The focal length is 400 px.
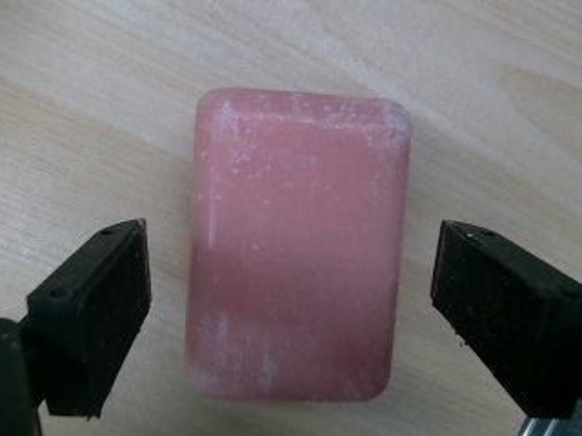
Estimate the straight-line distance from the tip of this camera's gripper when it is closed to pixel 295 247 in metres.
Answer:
0.020

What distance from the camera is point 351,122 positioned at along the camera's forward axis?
0.092 m

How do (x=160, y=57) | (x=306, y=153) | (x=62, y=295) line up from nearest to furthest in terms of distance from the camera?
(x=62, y=295) → (x=306, y=153) → (x=160, y=57)

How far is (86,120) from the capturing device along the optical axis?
0.113 meters

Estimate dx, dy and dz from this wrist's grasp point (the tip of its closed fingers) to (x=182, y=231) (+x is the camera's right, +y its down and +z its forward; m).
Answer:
(-0.032, -0.004, 0.006)

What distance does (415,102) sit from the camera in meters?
0.124

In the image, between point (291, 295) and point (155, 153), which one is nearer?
point (291, 295)

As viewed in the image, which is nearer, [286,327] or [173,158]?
[286,327]

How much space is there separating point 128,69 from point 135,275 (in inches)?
2.58

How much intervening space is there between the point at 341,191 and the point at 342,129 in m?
0.014

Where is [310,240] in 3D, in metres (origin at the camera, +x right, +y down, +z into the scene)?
(0.004, 0.005, 0.093)

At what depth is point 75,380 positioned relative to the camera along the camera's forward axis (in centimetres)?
6.2

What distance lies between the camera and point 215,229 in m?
0.090

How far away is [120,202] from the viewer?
0.116m

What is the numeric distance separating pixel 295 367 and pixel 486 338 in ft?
0.137

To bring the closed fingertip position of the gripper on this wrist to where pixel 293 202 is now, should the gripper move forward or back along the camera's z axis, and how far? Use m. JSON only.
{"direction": "back", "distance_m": 0.021}

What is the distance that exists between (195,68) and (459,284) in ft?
0.301

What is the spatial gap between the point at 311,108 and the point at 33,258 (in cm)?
9.4

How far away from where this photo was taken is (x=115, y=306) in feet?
0.240

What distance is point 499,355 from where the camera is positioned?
78 millimetres

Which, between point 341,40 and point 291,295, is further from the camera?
point 341,40

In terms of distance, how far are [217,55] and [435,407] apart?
13.2 centimetres

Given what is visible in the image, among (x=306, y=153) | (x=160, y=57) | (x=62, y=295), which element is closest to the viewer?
(x=62, y=295)

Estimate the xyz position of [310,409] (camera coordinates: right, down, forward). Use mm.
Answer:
(6, 62, 128)

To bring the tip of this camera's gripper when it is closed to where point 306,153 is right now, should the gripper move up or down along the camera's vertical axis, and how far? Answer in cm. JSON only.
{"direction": "up", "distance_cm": 2.3}

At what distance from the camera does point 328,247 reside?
94mm

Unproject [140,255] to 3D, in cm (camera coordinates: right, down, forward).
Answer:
(-3.4, 0.8, 8.6)
